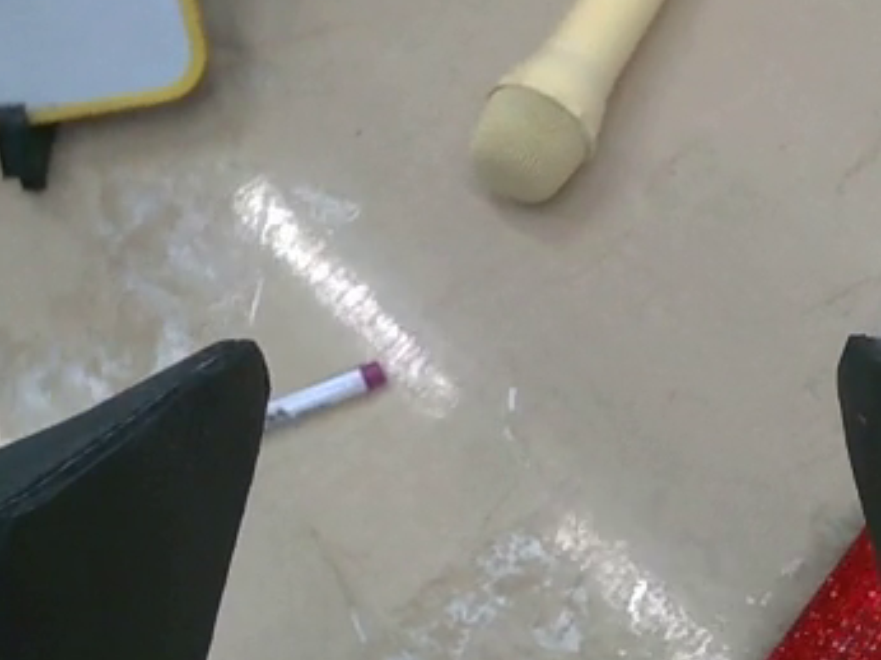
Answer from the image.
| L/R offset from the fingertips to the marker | Left: 0.078 metres |
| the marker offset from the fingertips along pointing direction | 0.124 metres |
